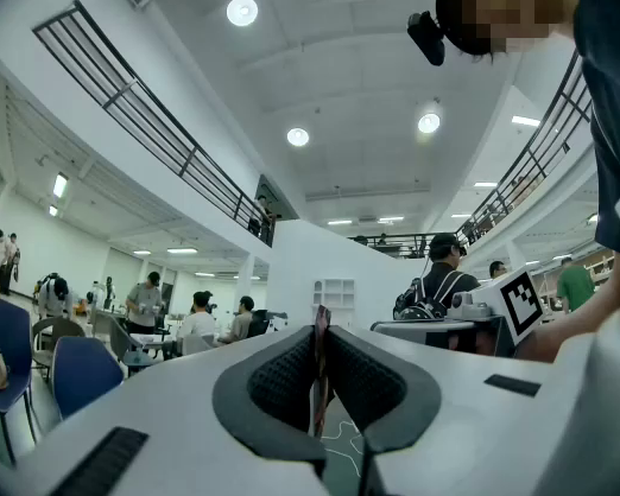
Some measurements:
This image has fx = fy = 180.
How much farther point (x=310, y=124) is than point (x=232, y=97) from the camera: one hundred forty-six centimetres.
The vector from point (x=232, y=97) to point (x=437, y=105) has a length of five hundred fifty-two centimetres.
The depth of point (x=361, y=310) is three hundred ninety-nine centimetres.
The photo places point (x=435, y=109) at a depth of three hundred sixty-six centimetres.
A string stretched from point (x=402, y=80) to point (x=322, y=249) would measure five hundred eleven centimetres.
